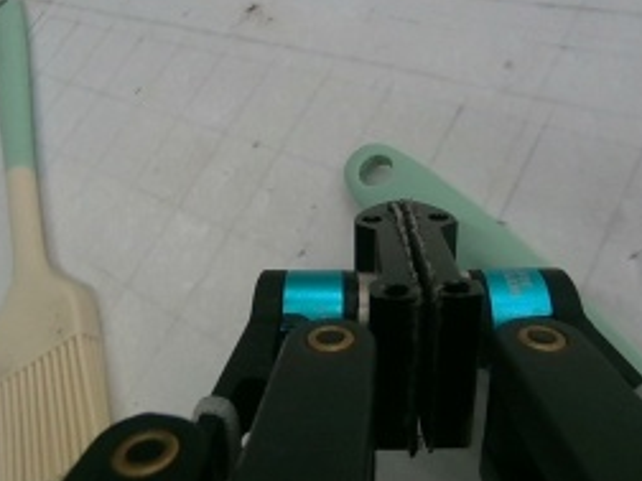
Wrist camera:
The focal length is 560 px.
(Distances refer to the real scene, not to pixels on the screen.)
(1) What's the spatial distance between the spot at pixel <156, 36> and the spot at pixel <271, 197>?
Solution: Around 8.6 cm, point to point.
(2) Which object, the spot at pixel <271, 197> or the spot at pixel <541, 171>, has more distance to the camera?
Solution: Farther: the spot at pixel <271, 197>
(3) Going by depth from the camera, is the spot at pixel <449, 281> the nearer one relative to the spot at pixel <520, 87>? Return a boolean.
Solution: true
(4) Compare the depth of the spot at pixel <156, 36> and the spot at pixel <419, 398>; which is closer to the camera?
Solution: That would be the spot at pixel <419, 398>.
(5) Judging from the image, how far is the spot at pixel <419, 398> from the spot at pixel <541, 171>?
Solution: Somewhere around 5.8 cm.
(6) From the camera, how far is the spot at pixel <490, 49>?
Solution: I'd estimate 12.7 cm.
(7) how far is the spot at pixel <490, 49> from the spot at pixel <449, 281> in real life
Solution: approx 7.7 cm
